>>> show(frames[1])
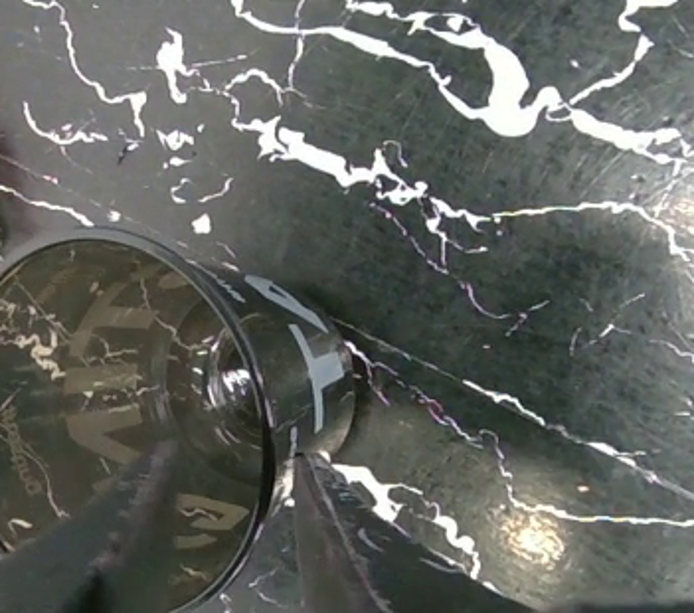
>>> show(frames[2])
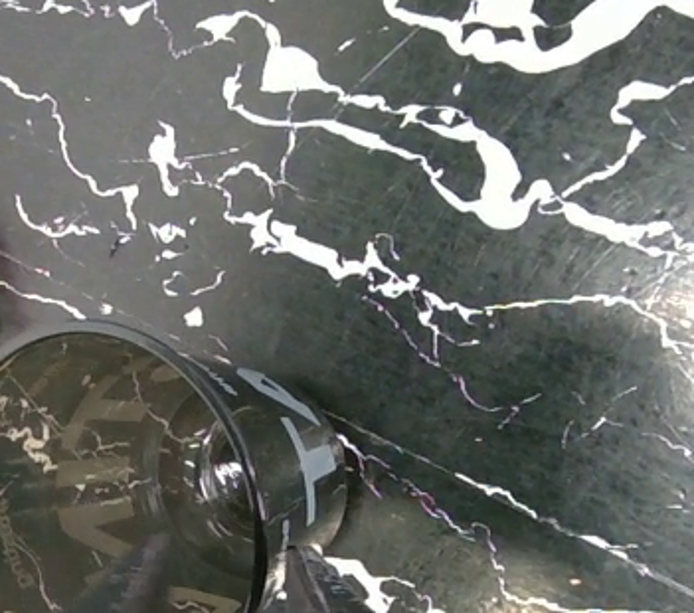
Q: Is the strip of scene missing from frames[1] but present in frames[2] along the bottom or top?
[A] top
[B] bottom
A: A
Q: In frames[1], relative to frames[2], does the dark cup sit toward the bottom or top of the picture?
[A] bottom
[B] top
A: B
